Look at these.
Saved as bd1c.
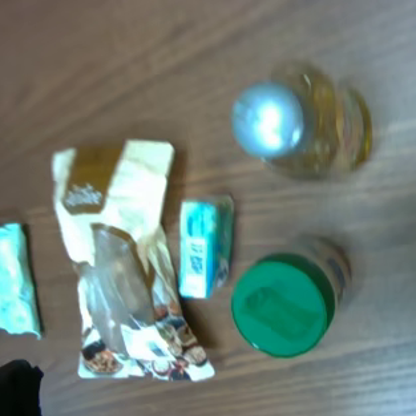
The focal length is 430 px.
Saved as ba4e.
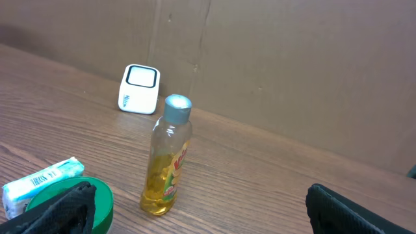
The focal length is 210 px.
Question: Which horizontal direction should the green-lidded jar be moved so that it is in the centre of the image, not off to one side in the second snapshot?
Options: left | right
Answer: right

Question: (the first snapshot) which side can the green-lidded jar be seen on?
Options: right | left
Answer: right

